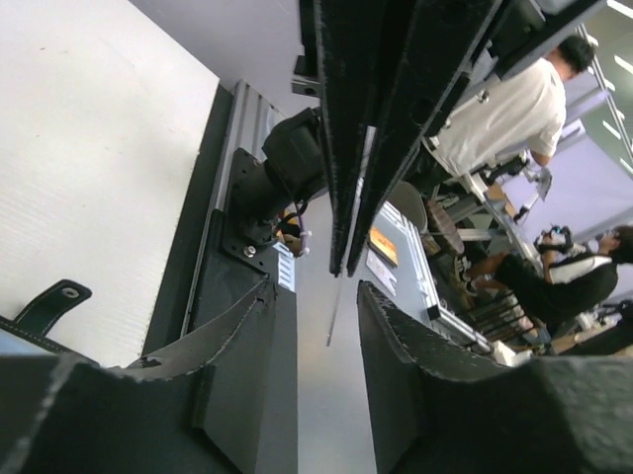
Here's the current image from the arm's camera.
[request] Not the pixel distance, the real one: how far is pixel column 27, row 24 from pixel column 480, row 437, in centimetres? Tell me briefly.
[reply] Going straight from pixel column 27, row 24 to pixel column 480, row 437 covers 52.0cm.
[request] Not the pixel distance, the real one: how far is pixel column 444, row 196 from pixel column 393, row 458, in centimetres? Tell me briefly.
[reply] Going straight from pixel column 444, row 196 to pixel column 393, row 458 covers 327.2cm.
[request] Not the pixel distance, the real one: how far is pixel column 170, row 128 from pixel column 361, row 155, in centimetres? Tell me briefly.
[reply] Going straight from pixel column 170, row 128 to pixel column 361, row 155 covers 39.6cm.
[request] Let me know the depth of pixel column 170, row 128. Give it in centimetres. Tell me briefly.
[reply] Pixel column 170, row 128 is at a depth of 47.7cm.
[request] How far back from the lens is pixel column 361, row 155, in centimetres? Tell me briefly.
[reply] In this image, the depth of pixel column 361, row 155 is roughly 15.1cm.
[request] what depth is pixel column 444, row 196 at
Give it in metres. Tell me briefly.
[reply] The camera is separated from pixel column 444, row 196 by 3.159m.
